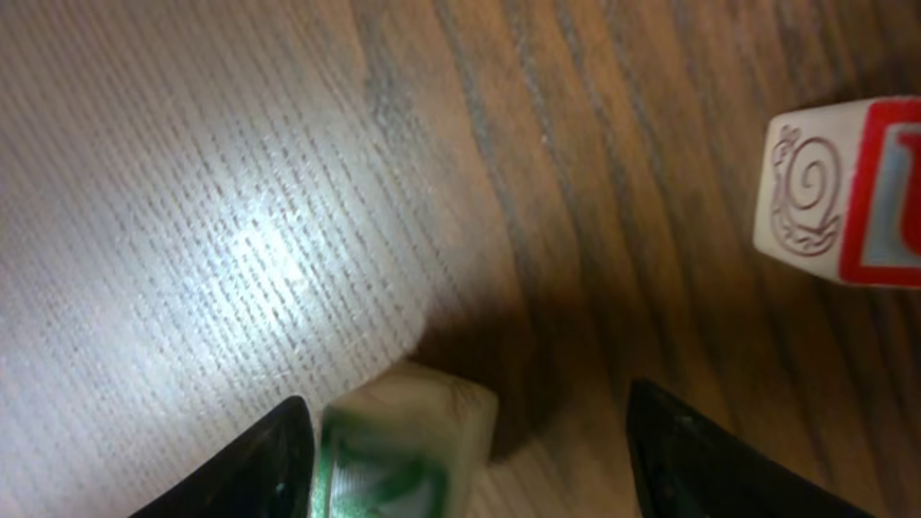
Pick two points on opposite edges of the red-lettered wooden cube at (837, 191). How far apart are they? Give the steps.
Actual size ~ 3.0 cm
Opposite edges: (837, 105), (837, 279)
Apparent size = 279 - 105 = 174 px
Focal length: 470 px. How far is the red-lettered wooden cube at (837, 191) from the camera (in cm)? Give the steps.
Distance = focal length * actual size / apparent size = 470 * 3.0 / 174 = 8.1 cm
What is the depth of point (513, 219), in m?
0.113
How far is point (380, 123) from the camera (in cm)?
11.3
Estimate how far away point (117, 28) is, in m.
0.117
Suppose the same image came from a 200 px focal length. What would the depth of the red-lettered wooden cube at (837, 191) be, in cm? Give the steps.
Distance = focal length * actual size / apparent size = 200 * 3.0 / 174 = 3.4 cm
